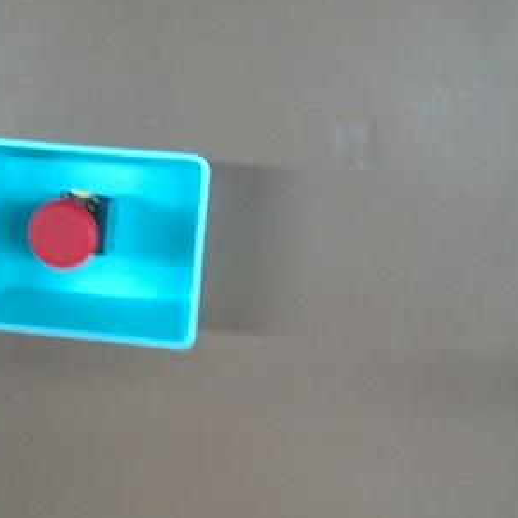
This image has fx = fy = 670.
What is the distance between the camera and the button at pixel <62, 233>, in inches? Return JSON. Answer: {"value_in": 14.2}
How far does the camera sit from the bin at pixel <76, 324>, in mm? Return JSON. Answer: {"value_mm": 396}
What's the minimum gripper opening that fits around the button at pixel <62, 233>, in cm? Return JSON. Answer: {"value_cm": 4.1}
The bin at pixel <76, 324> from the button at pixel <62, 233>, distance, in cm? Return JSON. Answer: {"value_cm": 6.2}
